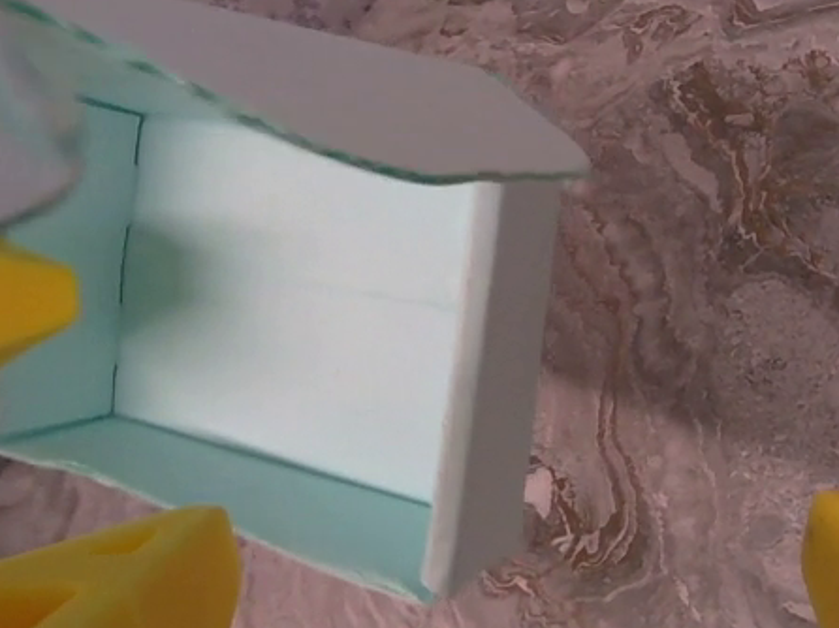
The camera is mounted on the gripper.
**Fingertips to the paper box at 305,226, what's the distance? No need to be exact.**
14 centimeters

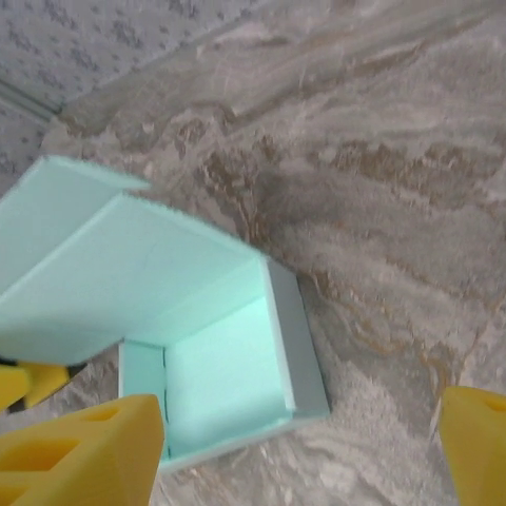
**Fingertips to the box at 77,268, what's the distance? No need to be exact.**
18 centimeters

